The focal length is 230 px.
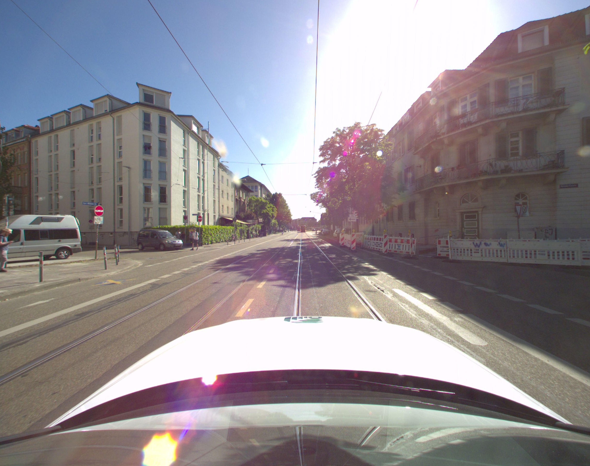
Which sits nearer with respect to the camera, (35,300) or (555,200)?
(35,300)

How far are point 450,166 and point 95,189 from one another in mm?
38004

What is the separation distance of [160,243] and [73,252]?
525cm

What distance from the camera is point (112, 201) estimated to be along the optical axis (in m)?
28.1

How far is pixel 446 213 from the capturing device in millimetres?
16743

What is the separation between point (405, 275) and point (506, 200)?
1184 cm

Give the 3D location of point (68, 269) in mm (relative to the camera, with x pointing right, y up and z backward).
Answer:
(-9100, -1462, -9656)

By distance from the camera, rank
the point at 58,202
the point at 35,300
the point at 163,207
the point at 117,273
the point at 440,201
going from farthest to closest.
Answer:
1. the point at 58,202
2. the point at 163,207
3. the point at 440,201
4. the point at 117,273
5. the point at 35,300

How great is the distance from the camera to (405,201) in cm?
2297

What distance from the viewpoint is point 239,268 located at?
30.4ft

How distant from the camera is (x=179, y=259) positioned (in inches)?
509

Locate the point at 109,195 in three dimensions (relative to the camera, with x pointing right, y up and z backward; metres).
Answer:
(-21.97, 4.41, -28.18)

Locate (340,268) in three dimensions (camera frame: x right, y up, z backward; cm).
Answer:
(174, -134, -884)

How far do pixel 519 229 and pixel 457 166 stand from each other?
5.96m

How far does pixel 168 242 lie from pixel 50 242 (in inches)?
260

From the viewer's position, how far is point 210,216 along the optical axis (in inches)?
1564

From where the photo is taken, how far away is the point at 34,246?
1379 cm

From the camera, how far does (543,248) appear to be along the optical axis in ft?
30.9

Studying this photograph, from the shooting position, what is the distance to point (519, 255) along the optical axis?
1073 centimetres

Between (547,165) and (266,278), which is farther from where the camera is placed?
(547,165)

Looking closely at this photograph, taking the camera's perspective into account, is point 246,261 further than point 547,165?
No

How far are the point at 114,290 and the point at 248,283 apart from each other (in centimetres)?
342

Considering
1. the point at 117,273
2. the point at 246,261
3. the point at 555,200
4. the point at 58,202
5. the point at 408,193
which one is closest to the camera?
the point at 117,273
